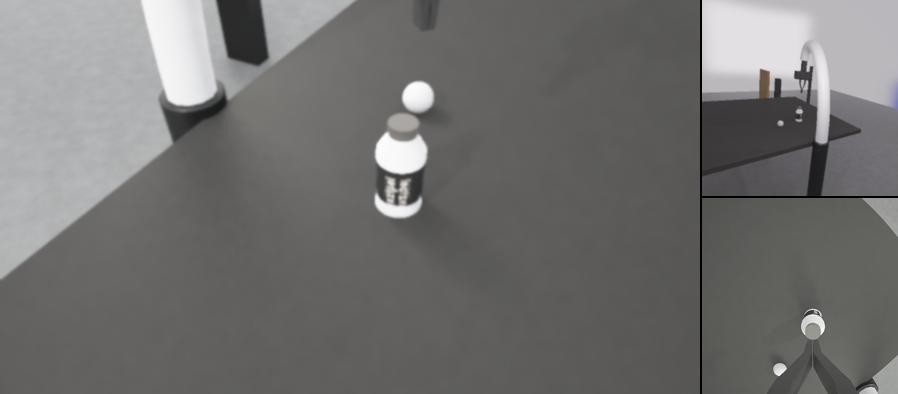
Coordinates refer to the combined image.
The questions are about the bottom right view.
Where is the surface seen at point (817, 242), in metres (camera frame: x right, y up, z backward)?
(0.044, 0.139, -0.328)

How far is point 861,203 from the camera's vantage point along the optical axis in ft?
0.994

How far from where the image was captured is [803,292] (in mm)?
344

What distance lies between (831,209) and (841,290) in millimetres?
230

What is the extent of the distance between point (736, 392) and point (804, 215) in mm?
669

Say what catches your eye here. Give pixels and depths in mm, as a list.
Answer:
- ball (779,369): 334 mm
- bottle (812,324): 243 mm

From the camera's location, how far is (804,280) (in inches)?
13.40

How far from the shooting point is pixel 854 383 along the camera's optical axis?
1.166 feet

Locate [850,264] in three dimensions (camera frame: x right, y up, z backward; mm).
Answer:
(130, 82, -325)

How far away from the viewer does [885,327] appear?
33.0cm

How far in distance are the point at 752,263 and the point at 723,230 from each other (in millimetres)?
169

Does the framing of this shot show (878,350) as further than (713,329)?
No

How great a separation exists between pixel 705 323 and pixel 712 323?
35mm

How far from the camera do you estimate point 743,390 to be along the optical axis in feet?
1.312

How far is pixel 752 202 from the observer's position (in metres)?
0.333

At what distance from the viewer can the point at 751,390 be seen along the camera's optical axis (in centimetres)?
39.5
